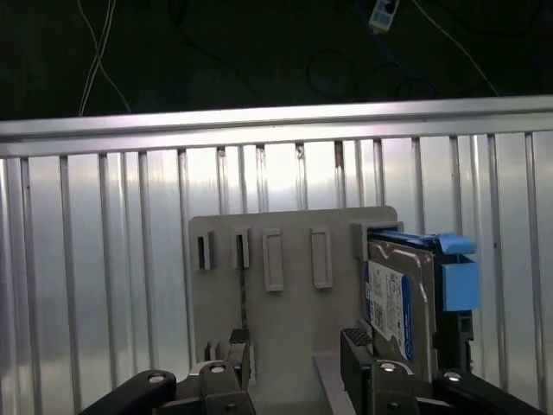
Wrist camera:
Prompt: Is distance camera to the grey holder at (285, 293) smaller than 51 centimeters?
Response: Yes.

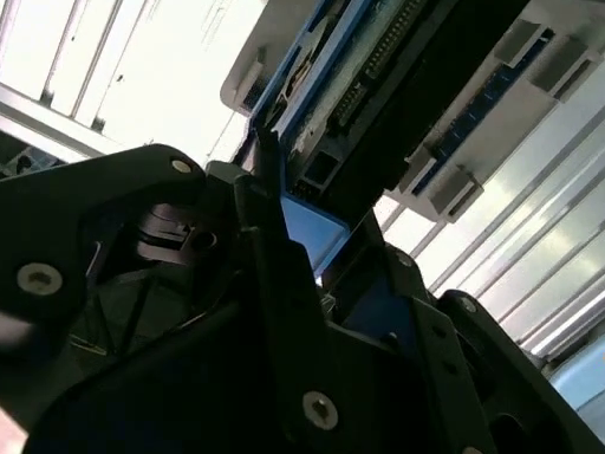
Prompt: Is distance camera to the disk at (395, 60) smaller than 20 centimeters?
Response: Yes.

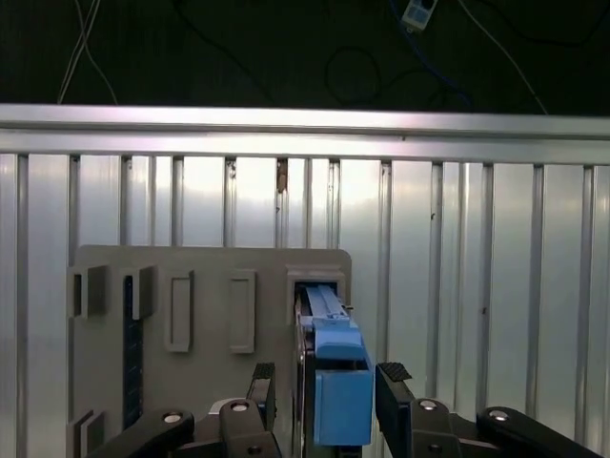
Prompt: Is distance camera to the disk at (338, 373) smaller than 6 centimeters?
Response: No.

